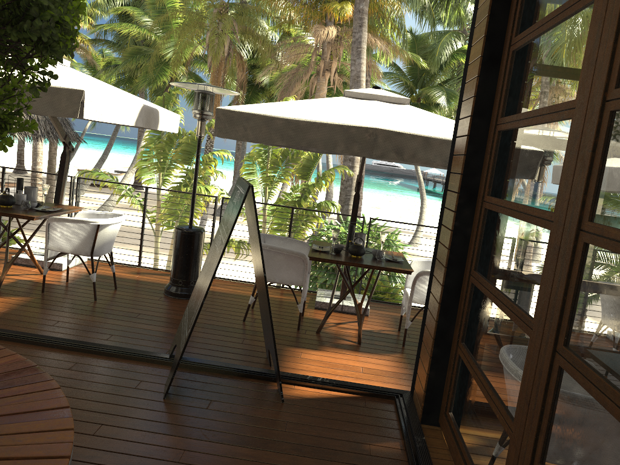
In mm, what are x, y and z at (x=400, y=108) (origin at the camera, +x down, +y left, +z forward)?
(-969, -772, 4581)

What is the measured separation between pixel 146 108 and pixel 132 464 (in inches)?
139

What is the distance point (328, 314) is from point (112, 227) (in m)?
2.21

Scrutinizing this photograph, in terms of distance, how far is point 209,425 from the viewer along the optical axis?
3.11 meters

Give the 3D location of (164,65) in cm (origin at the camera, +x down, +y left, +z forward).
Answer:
(-795, 736, 2715)

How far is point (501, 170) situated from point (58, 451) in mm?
2460

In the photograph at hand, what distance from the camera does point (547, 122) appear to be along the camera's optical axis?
2.37m

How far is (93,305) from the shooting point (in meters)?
4.92

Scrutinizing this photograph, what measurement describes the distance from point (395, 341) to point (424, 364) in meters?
1.53

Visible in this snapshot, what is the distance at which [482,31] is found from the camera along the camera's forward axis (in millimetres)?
3239

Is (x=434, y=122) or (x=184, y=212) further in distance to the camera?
(x=184, y=212)

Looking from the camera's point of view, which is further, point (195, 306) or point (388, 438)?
point (195, 306)

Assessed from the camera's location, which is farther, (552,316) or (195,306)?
(195,306)

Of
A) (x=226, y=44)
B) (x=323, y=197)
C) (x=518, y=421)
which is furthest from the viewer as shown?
(x=323, y=197)

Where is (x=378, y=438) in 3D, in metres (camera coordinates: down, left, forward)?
(1.30, -0.41, 3.23)

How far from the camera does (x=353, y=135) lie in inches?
153

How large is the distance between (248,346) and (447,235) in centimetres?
196

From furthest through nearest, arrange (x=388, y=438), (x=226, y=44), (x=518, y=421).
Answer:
1. (x=226, y=44)
2. (x=388, y=438)
3. (x=518, y=421)

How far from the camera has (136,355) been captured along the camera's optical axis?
3.88 metres

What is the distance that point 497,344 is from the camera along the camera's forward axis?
2619mm

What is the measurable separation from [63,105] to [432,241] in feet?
85.4

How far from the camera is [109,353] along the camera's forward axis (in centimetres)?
386

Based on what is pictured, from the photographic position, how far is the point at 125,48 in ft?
105
